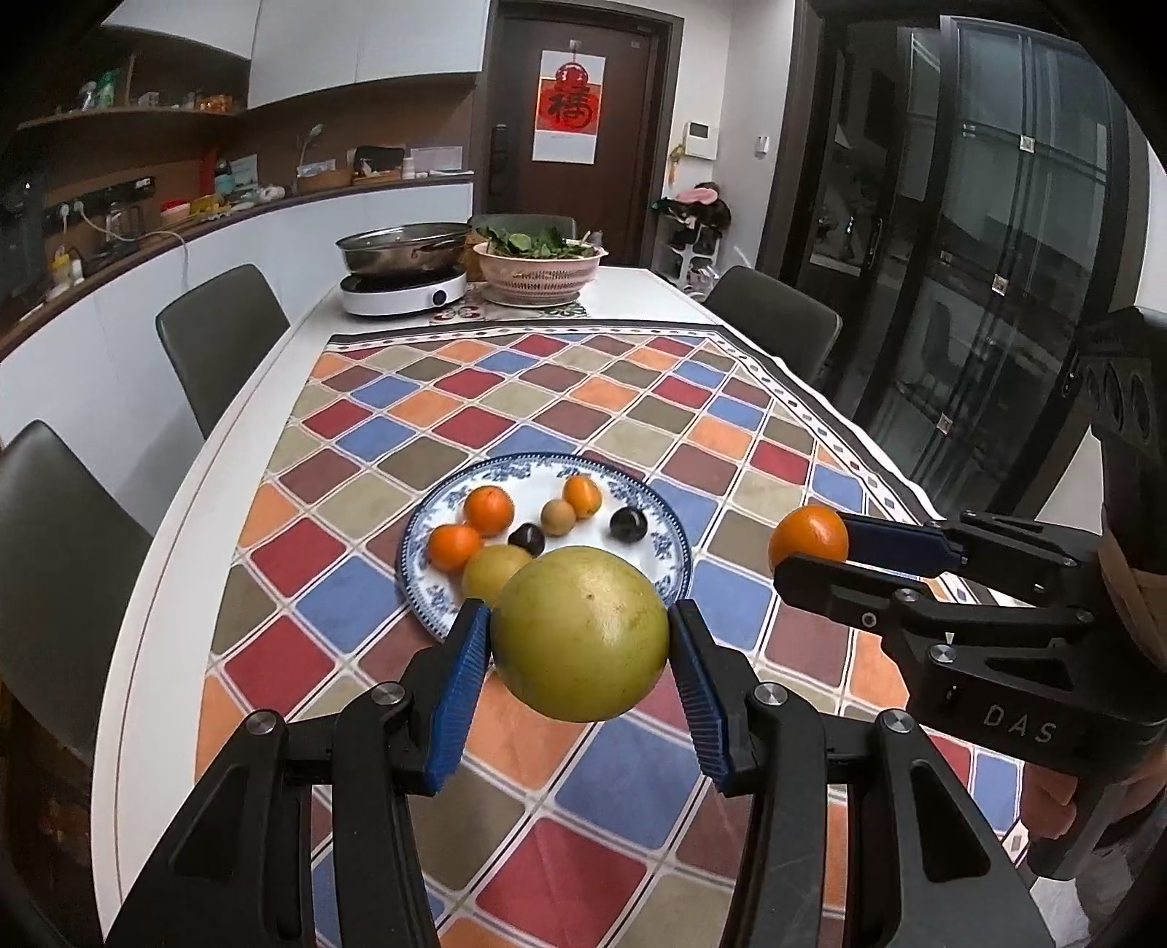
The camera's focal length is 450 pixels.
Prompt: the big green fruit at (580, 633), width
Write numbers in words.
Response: four centimetres

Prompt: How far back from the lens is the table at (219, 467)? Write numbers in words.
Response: thirty-eight centimetres

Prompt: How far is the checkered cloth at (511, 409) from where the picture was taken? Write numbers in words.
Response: fifty centimetres

